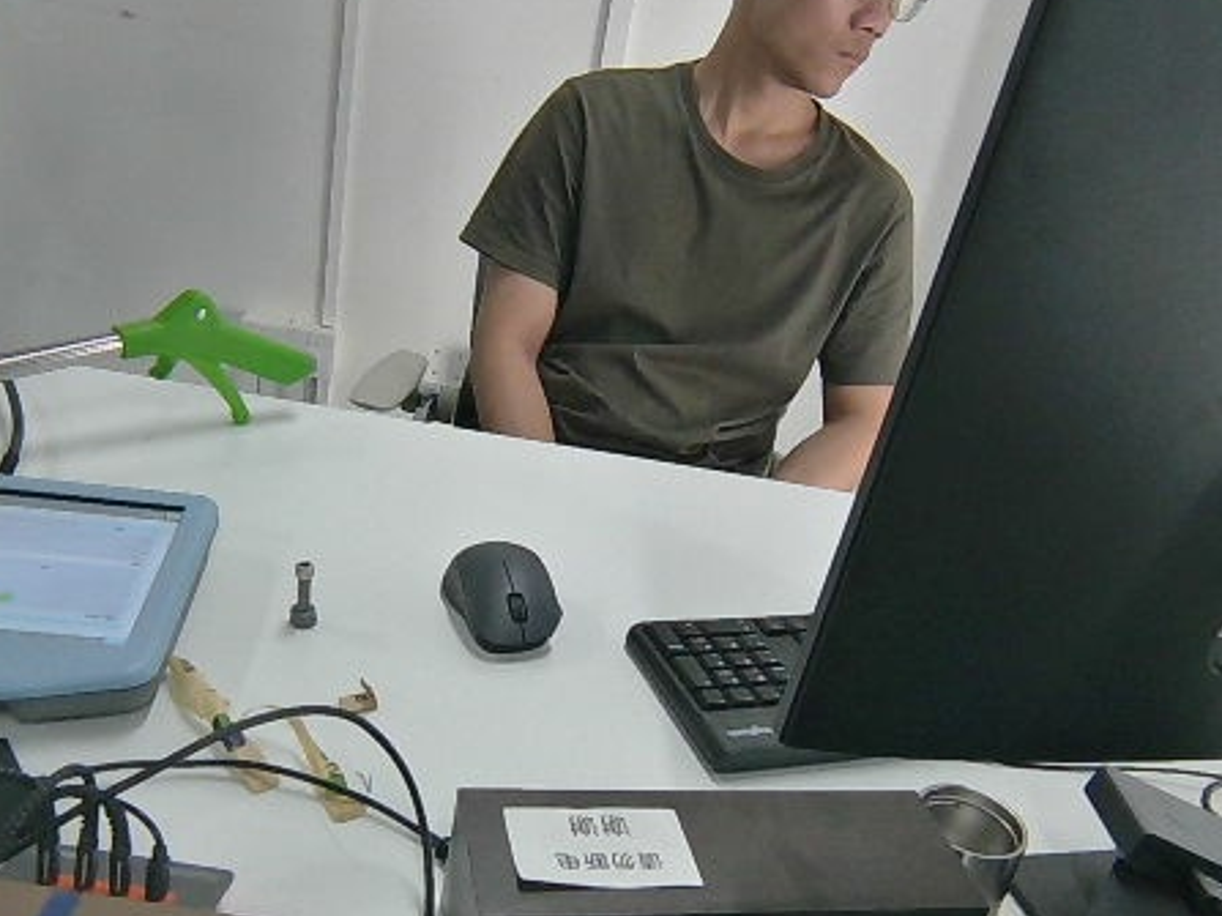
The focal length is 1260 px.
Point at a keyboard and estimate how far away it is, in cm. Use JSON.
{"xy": [717, 674], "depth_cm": 77.6}
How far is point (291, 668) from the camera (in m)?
0.736
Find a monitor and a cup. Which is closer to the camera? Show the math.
Monitor: pixel (1179, 406), depth ≈ 44.9 cm
Cup: pixel (985, 832), depth ≈ 64.6 cm
Depths: 44.9 < 64.6
Closer to the camera: monitor
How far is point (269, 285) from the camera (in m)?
2.287
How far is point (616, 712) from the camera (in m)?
0.754
